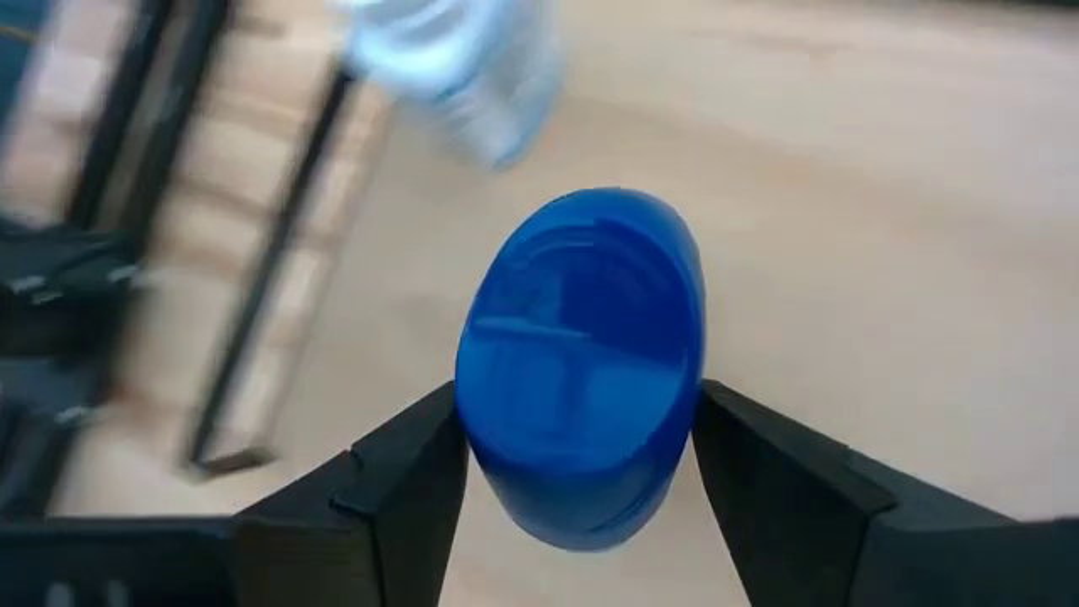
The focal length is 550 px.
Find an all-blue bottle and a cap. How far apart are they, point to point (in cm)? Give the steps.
All-blue bottle: at (582, 380), depth ≈ 8.4 cm
Cap: at (506, 489), depth ≈ 8.9 cm
Offset in the image plane ≈ 2.2 cm
Depth offset = 8.9 − 8.4 = 0.5 cm
Straight-line distance = √(offset in the image plane² + depth offset²) = √(2.2² + 0.5²) = 2.3 cm
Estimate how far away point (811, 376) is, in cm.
16.5
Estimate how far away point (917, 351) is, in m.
0.159
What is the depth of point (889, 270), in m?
0.163
